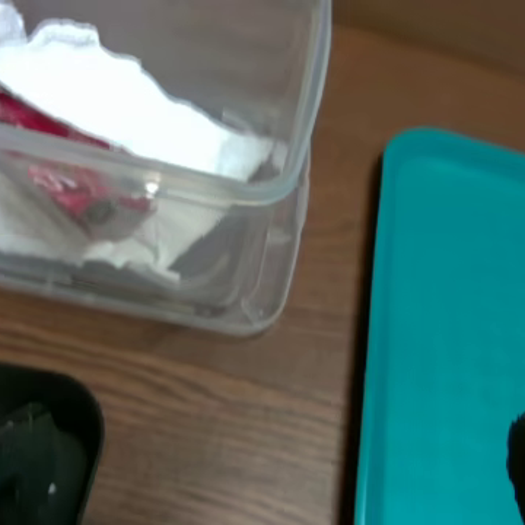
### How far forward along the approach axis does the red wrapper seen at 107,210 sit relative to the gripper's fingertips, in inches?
Approximately 4.8 inches.

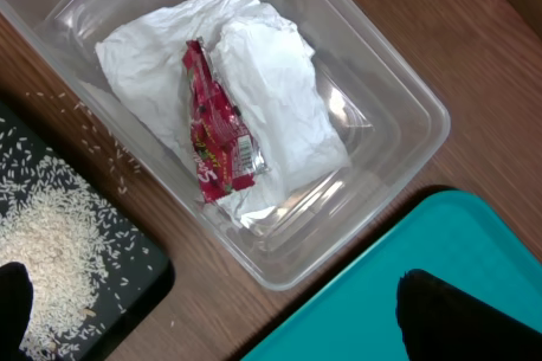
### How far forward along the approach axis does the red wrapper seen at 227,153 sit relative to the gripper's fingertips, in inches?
Approximately 8.6 inches.

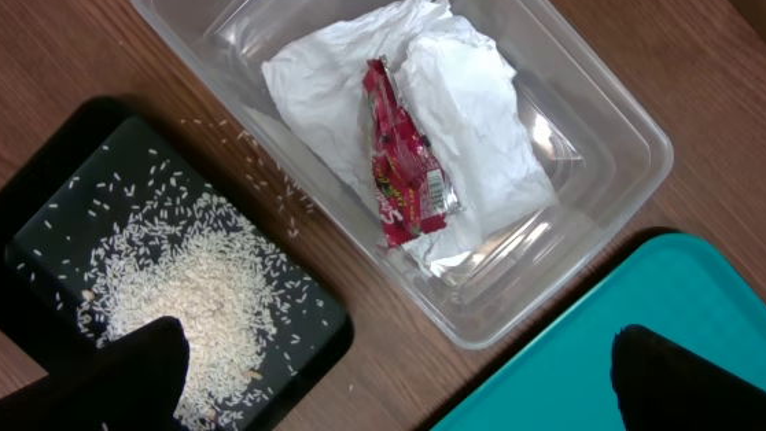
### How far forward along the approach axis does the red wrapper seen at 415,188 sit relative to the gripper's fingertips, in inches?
Approximately 8.6 inches.

